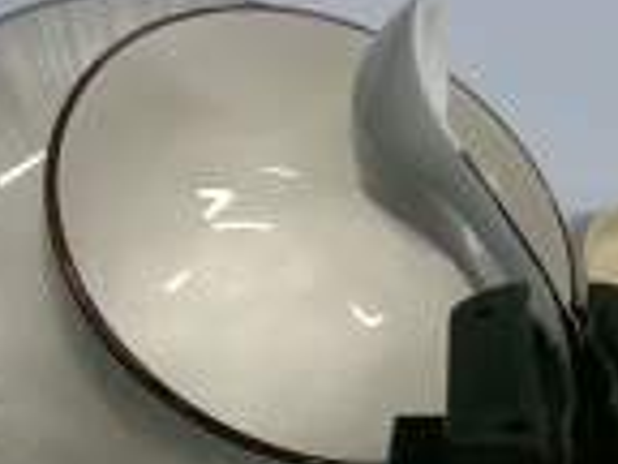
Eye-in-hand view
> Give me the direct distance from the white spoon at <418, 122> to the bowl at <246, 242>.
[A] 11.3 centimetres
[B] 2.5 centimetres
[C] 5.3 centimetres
A
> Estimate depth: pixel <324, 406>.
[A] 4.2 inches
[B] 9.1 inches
B
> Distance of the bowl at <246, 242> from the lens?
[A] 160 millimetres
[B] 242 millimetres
B
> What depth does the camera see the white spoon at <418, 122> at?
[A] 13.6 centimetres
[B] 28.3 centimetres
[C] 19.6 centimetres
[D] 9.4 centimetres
A
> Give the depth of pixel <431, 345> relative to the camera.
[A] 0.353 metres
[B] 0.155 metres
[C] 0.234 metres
C
